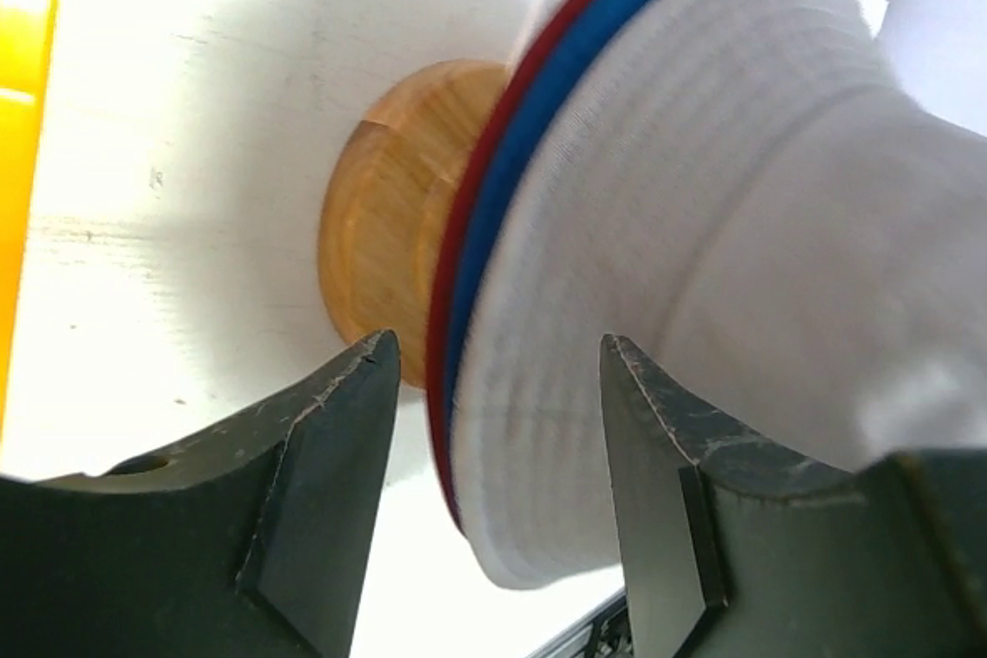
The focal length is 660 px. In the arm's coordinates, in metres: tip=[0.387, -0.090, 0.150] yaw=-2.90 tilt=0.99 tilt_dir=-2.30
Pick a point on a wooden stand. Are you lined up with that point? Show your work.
Wooden stand: pixel (398, 169)
Where the gripper would land if it went straight down: (213, 233)
Offset right in the picture ≈ 0.065 m
Offset up in the picture ≈ 0.013 m
Picture right, in the arm's axes = (cos(yaw), sin(yaw)) = (cos(-2.90), sin(-2.90)) = (-0.971, -0.239)
Picture up, in the arm's axes = (-sin(yaw), cos(yaw)) = (0.239, -0.971)
Move = offset right × picture right + offset up × picture up = 0.065 × (-0.971, -0.239) + 0.013 × (0.239, -0.971) = (-0.060, -0.028) m
Goal = tip + move = (0.387, -0.090) + (-0.060, -0.028) = (0.327, -0.118) m
Length of the move = √((-0.060)² + (-0.028)²) = 0.066 m
Lined up (within 0.02 m)? 0.066 ≥ 0.02, so no
